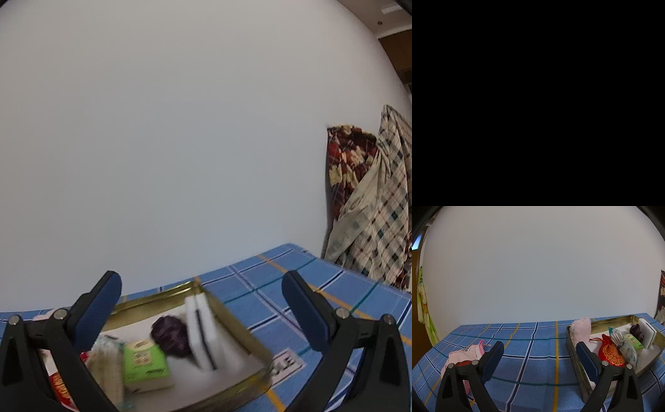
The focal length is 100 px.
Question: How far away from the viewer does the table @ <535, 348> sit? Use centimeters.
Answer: 25.9 centimeters

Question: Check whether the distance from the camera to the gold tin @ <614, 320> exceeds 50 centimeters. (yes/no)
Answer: no

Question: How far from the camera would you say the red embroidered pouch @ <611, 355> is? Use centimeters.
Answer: 13.5 centimeters

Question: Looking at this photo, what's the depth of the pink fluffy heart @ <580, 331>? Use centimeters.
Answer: 20.1 centimeters

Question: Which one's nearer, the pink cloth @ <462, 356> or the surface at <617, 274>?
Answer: the pink cloth @ <462, 356>

